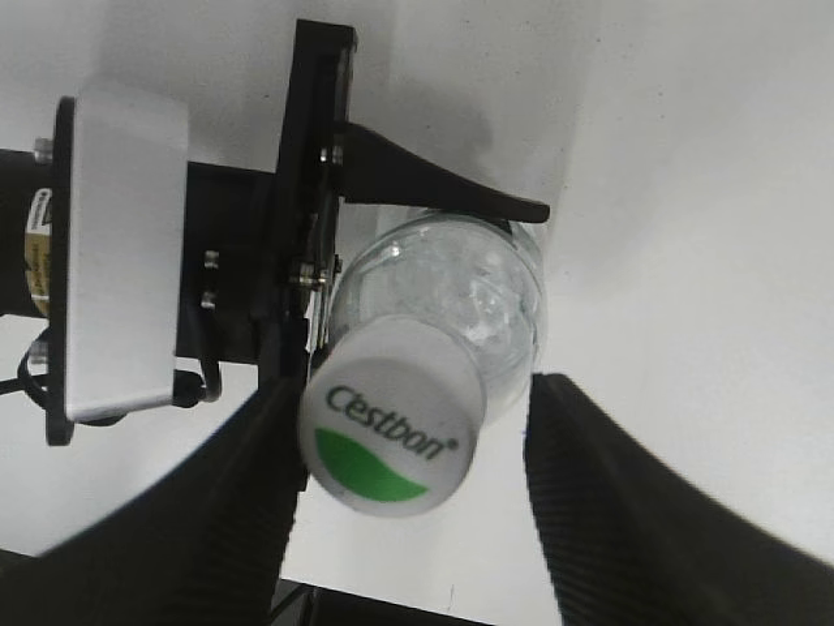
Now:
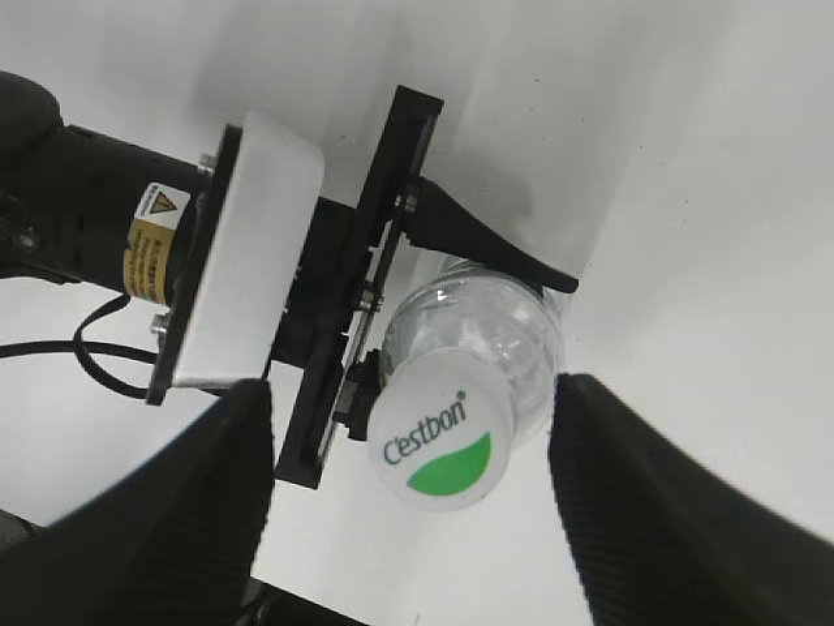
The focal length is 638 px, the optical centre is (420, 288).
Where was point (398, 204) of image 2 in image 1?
[324, 158]
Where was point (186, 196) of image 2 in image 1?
hidden
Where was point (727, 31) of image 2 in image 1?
out of view
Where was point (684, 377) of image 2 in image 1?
[693, 291]
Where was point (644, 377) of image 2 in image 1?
[649, 300]
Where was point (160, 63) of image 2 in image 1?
[56, 57]
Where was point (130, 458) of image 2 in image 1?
[129, 483]
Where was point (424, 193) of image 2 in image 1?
[348, 140]
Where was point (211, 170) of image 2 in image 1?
[50, 156]
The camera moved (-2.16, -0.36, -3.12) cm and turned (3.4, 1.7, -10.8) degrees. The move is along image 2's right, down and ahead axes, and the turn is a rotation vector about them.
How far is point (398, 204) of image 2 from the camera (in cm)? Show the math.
Match in image 1: (324, 158)
Lens distortion: small
With the camera's turn undone = (324, 158) rotated by (-3.4, -1.7, 10.8) degrees = (328, 179)
Parallax in x = 328 - 398 = -70 px
Pixels from centre = 328 - 420 = -92 px
Depth = (focal length × move right - pixels from centre × move ahead) / parallax = (638 × (-2.16) - (-92) × (-3.12)) / (-70) = (-1378.08 - 287.04) / (-70) = -1665.12 / (-70) = 23.8 cm
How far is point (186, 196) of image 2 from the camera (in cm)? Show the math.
Match in image 1: hidden, so can't triangulate
Depth ≈ 23.1 cm
